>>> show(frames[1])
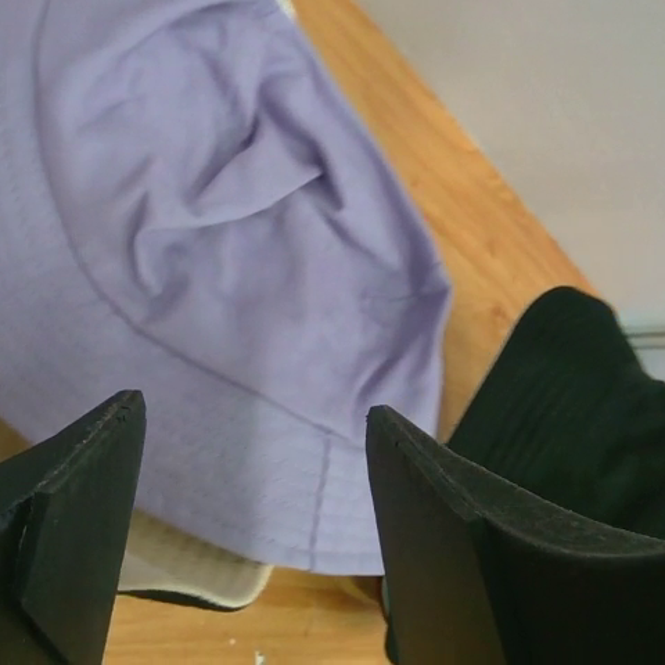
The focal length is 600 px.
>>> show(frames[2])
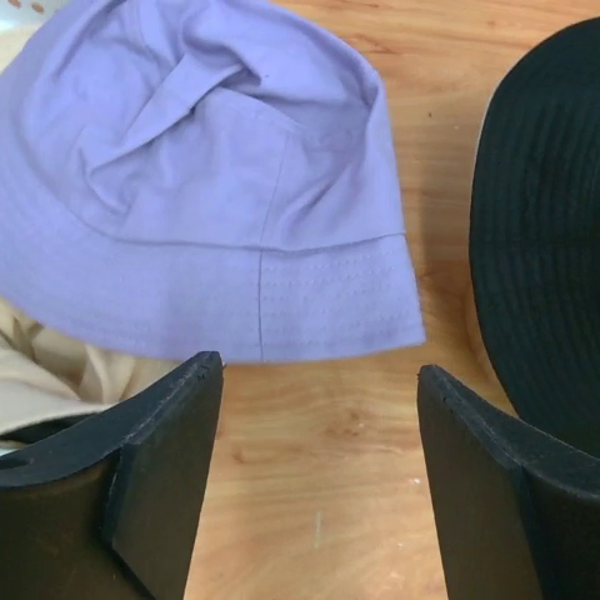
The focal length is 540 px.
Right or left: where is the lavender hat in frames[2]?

left

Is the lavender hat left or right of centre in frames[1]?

left

